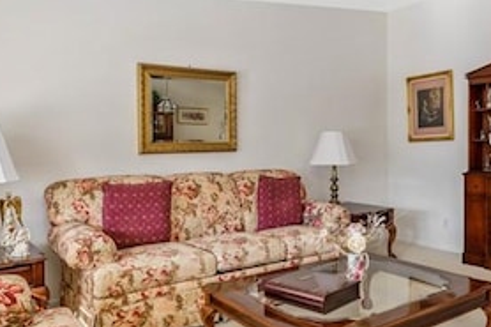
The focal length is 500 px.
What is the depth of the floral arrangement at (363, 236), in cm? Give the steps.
Opposite edges: (374, 214), (346, 253)
Real span ≈ 27.1 cm
Apparent span = √((374 − 346)² + (253 − 214)²) = 48 px
Depth = focal length × real span ÷ apparent span = 500 × 27.1 ÷ 48 = 282.3 cm
